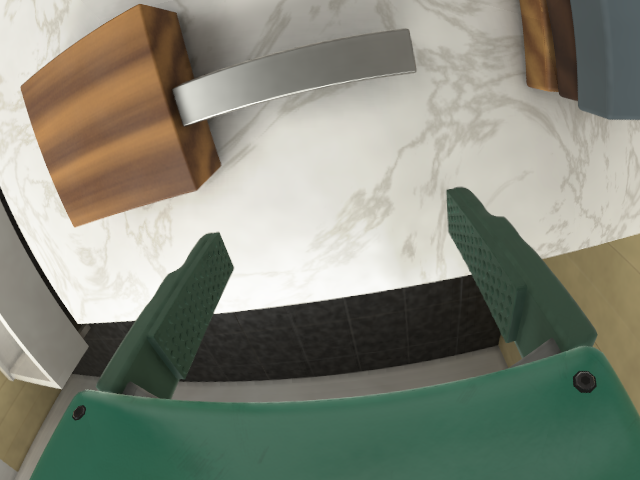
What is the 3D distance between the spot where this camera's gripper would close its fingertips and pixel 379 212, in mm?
144

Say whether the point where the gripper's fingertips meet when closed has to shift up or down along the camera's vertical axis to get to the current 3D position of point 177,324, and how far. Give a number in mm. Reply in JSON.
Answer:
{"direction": "down", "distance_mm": 33}

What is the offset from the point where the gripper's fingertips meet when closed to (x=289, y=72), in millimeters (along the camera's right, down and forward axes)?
(-25, -100, 36)

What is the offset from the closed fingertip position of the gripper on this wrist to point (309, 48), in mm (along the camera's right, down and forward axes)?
(-12, -113, 28)

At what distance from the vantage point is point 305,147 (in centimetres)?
25.5

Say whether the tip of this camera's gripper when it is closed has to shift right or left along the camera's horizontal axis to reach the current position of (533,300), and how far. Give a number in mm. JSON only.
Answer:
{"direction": "right", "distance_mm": 48}

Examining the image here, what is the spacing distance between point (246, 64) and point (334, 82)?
0.06m

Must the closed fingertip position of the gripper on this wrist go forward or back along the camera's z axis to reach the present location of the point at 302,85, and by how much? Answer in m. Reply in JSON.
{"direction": "forward", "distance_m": 0.040}

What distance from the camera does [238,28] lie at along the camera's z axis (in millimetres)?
206

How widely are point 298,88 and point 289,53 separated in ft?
0.08

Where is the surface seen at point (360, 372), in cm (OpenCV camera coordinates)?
(23.5, 76.8, 176.7)

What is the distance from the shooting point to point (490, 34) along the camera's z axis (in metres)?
0.20

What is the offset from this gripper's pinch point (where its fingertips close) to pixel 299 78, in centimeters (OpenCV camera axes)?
(-1.8, -9.6, 3.8)

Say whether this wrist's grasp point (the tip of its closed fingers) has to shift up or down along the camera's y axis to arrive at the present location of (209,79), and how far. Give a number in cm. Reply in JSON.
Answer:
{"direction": "up", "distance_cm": 10.0}

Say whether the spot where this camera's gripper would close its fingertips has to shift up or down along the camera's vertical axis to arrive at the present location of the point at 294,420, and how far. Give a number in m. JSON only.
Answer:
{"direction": "down", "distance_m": 0.031}

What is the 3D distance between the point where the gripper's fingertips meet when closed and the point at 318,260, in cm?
16.4

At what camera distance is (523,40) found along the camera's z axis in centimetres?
19.5

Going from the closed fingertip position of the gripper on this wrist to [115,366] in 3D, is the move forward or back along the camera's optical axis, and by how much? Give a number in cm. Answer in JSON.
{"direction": "back", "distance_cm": 6.8}

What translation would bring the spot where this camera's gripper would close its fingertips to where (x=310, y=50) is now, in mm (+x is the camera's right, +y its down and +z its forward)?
(-12, -112, 29)

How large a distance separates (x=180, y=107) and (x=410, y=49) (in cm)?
15.4
